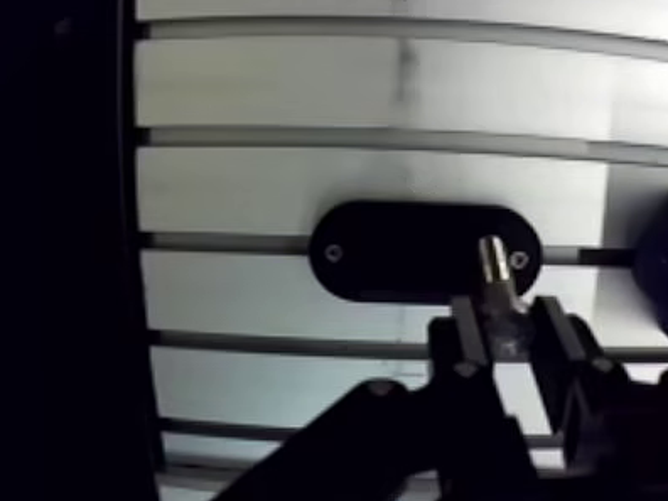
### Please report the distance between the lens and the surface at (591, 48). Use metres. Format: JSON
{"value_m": 0.270}

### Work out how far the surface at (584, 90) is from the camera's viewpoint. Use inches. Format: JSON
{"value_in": 10.6}

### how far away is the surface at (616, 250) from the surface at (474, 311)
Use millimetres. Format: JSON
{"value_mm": 161}

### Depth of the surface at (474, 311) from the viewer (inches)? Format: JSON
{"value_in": 6.5}

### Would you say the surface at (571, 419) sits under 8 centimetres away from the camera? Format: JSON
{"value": false}

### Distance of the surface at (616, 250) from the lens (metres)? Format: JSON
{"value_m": 0.291}

